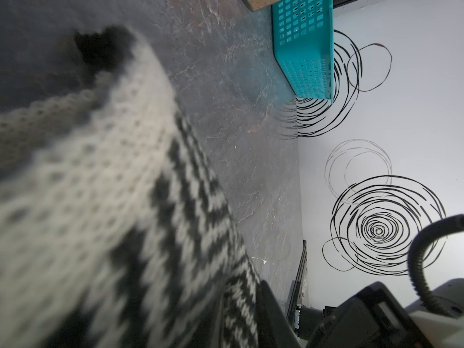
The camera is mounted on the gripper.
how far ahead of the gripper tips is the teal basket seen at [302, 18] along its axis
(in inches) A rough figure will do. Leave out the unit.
14
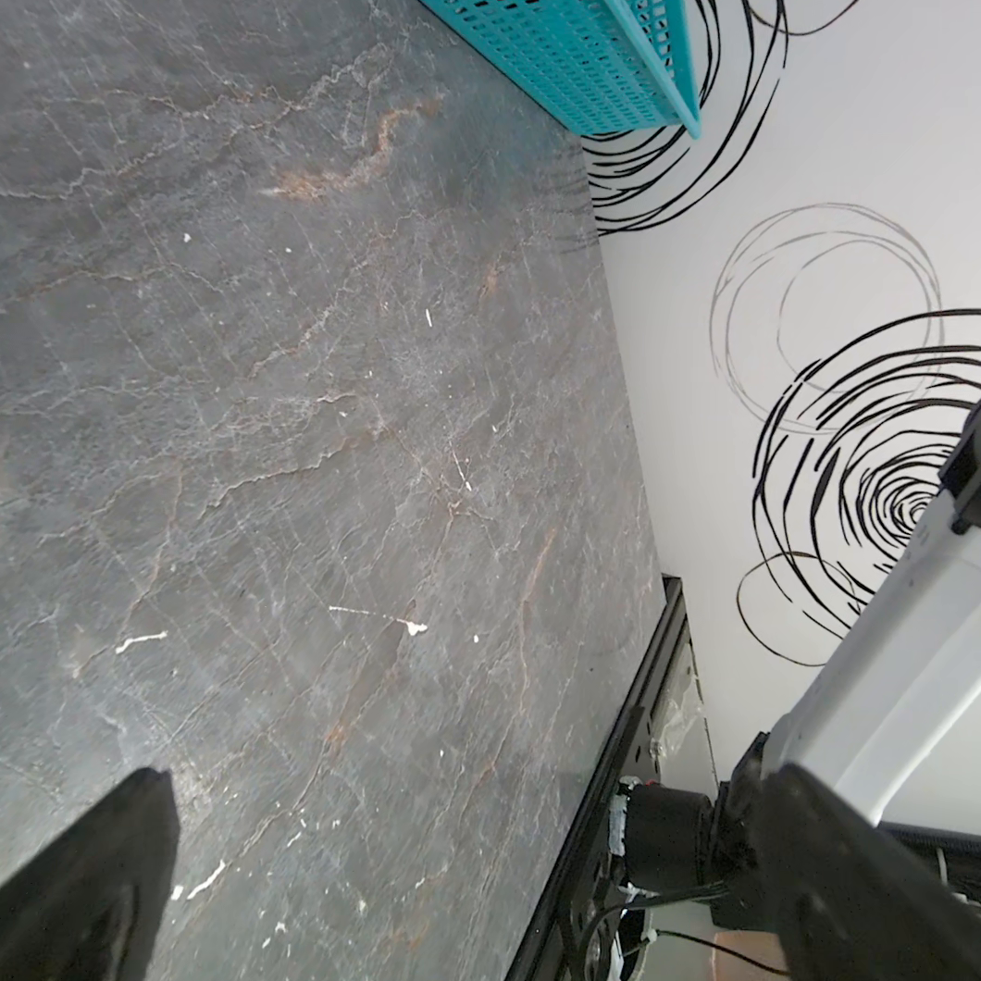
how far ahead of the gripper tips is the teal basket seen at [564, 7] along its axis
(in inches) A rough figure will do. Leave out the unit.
14
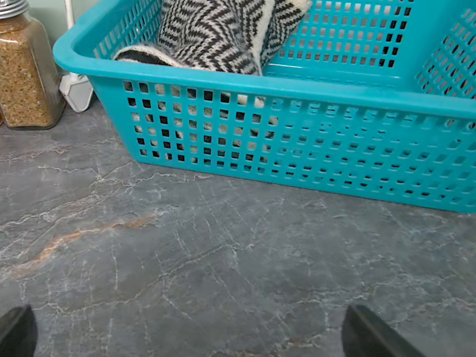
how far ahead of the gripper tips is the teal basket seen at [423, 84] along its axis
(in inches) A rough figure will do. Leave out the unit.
11
